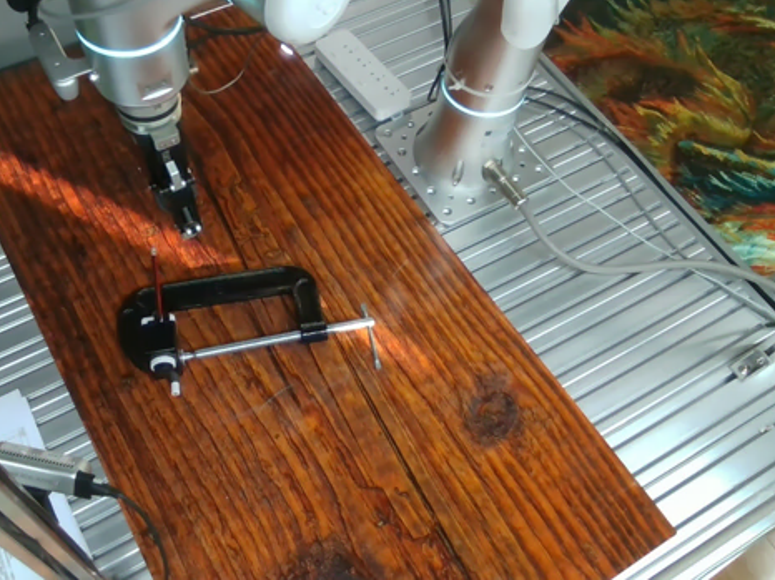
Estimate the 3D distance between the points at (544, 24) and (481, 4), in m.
0.085
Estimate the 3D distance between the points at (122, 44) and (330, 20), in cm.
18.9
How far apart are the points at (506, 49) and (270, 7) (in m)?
0.463
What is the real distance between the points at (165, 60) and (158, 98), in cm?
4.5
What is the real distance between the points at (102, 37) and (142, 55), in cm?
4.1
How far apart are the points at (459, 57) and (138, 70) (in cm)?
51.0
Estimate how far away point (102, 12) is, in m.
0.663
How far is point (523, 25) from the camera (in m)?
0.958
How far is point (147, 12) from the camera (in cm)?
67.4
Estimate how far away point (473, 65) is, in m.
1.044
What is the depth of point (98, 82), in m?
0.757
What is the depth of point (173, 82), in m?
0.763
